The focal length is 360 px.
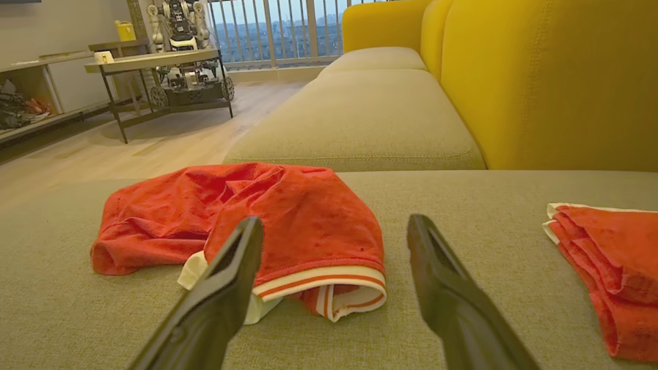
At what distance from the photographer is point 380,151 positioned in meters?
0.74

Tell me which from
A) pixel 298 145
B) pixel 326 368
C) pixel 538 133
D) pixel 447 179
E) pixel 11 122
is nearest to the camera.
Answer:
pixel 326 368

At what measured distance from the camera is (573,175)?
0.48 metres

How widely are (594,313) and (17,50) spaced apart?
325.3cm

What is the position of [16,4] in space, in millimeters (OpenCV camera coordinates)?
(-2100, -1214, 2315)

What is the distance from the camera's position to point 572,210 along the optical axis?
0.33 metres

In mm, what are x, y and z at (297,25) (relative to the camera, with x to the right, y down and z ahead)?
(-329, -1684, 3781)

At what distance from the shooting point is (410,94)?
42.57 inches

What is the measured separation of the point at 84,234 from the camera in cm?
42.8

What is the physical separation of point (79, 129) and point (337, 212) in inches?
115.89

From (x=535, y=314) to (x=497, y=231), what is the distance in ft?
0.34

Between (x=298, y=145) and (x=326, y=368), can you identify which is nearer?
(x=326, y=368)

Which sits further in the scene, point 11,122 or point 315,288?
point 11,122

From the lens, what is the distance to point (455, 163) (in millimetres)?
715

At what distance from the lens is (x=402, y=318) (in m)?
0.28

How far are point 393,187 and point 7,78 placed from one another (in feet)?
9.46

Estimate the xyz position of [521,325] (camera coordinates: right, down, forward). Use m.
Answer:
(0.136, 0.099, 0.262)

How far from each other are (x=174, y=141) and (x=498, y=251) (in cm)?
209.7

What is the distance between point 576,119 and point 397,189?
34.5 cm

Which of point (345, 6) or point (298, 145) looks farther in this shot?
point (345, 6)

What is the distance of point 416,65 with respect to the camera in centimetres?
173.7

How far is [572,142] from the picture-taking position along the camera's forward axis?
0.59m

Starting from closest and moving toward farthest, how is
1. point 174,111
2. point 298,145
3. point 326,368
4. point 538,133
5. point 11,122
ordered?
point 326,368 < point 538,133 < point 298,145 < point 11,122 < point 174,111
